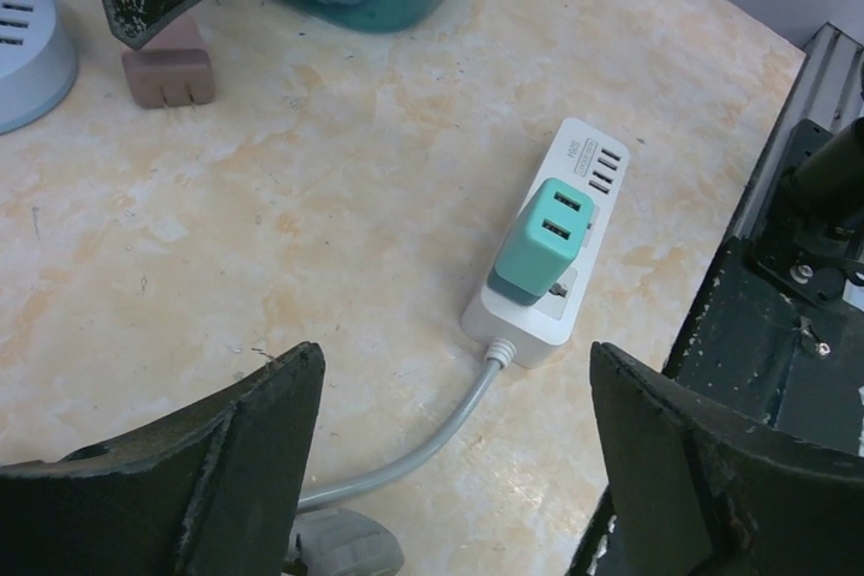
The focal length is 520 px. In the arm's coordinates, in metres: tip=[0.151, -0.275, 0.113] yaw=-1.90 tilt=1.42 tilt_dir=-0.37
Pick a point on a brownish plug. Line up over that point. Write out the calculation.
Brownish plug: pixel (168, 69)
Going straight down, the gripper lands at: (398, 443)
Offset right in the picture ≈ -0.135 m
Offset up in the picture ≈ 0.172 m
Picture right, in the arm's axes = (cos(yaw), sin(yaw)) = (cos(-1.90), sin(-1.90)) = (-0.323, -0.946)
Picture up, in the arm's axes = (-sin(yaw), cos(yaw)) = (0.946, -0.323)
Move = offset right · picture right + offset up · picture up = -0.135 · (-0.323, -0.946) + 0.172 · (0.946, -0.323) = (0.206, 0.072) m
Goal = tip + move = (0.151, -0.275) + (0.206, 0.072) = (0.357, -0.203) m
Distance to move = √(0.206² + 0.072²) = 0.218 m
Already lined up (within 0.02 m)? 0.218 ≥ 0.02, so no
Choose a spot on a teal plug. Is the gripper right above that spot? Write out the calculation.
Teal plug: pixel (543, 240)
Going straight down, the gripper lands at: (398, 443)
Offset right in the picture ≈ 0.043 m
Offset up in the picture ≈ 0.066 m
Picture right, in the arm's axes = (cos(yaw), sin(yaw)) = (cos(-1.90), sin(-1.90)) = (-0.323, -0.946)
Picture up, in the arm's axes = (-sin(yaw), cos(yaw)) = (0.946, -0.323)
Move = offset right · picture right + offset up · picture up = 0.043 · (-0.323, -0.946) + 0.066 · (0.946, -0.323) = (0.049, -0.062) m
Goal = tip + move = (0.151, -0.275) + (0.049, -0.062) = (0.200, -0.337) m
Distance to move = √(0.049² + (-0.062)²) = 0.079 m
Lined up (within 0.02 m)? 0.079 ≥ 0.02, so no
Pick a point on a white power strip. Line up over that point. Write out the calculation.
White power strip: pixel (586, 156)
Going straight down, the gripper lands at: (398, 443)
Offset right in the picture ≈ 0.099 m
Offset up in the picture ≈ 0.169 m
Picture right, in the arm's axes = (cos(yaw), sin(yaw)) = (cos(-1.90), sin(-1.90)) = (-0.323, -0.946)
Picture up, in the arm's axes = (-sin(yaw), cos(yaw)) = (0.946, -0.323)
Move = offset right · picture right + offset up · picture up = 0.099 · (-0.323, -0.946) + 0.169 · (0.946, -0.323) = (0.128, -0.148) m
Goal = tip + move = (0.151, -0.275) + (0.128, -0.148) = (0.279, -0.423) m
Distance to move = √(0.128² + (-0.148)²) = 0.196 m
Already lined up (within 0.02 m)? 0.196 ≥ 0.02, so no
